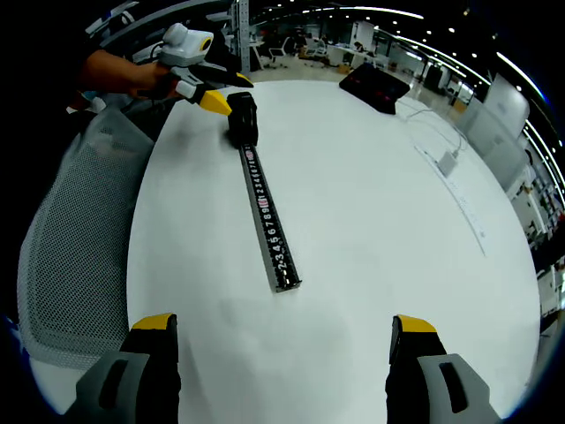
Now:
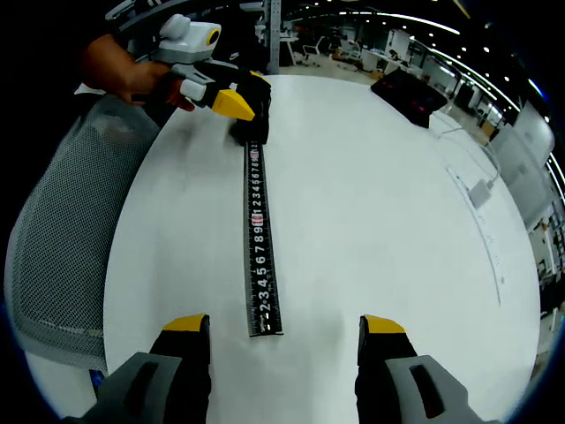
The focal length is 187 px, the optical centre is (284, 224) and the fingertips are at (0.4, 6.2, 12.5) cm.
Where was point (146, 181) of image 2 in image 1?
[152, 184]
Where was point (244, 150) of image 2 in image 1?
[240, 148]
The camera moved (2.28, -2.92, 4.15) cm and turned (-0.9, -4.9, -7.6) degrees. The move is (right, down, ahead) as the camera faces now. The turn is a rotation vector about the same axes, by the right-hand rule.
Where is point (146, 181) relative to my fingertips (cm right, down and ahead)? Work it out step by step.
Same point in image 1: (152, 184)
Lens distortion: too large to triangulate
Depth by eye ≈ 22.1 cm
Right of the camera ≈ -21.0 cm
Down from the camera ≈ -6.5 cm
Offset = (right, down, depth) - fingertips = (-21.0, -6.5, 22.1) - (0.4, 6.2, 12.5) = (-21.4, -12.7, 9.6) cm
Between the fingers? no
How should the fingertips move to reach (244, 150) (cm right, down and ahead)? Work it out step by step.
Same point in image 1: (240, 148)
Lens distortion: too large to triangulate
Depth by eye ≈ 23.6 cm
Right of the camera ≈ -5.4 cm
Down from the camera ≈ -10.0 cm
Offset = (right, down, depth) - fingertips = (-5.4, -10.0, 23.6) - (0.4, 6.2, 12.5) = (-5.8, -16.2, 11.1) cm
Between the fingers? no
